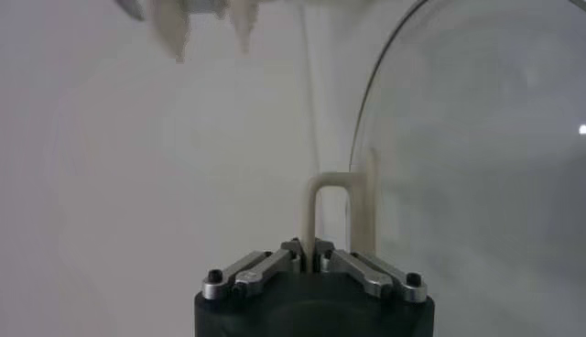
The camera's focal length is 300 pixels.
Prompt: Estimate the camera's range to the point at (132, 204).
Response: That's 55 cm.

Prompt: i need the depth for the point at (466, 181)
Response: I'd say 21 cm.

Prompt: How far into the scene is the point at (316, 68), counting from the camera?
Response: The point at (316, 68) sits about 52 cm away.

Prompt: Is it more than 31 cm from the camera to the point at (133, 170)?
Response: Yes.

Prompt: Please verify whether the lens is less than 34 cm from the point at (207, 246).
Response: No.

